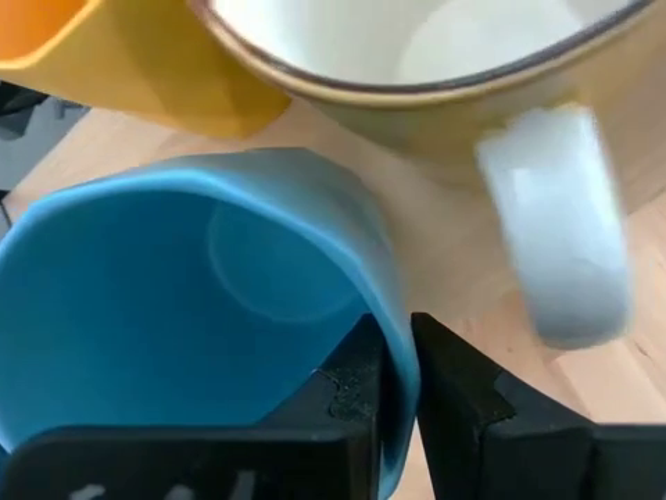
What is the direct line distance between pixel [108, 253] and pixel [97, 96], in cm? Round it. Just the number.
5
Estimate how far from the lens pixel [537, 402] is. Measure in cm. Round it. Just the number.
6
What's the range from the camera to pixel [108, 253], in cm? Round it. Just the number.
12
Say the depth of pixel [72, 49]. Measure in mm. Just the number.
116
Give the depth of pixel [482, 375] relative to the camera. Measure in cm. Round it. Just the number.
7
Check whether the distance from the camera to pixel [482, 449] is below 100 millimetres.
Yes.
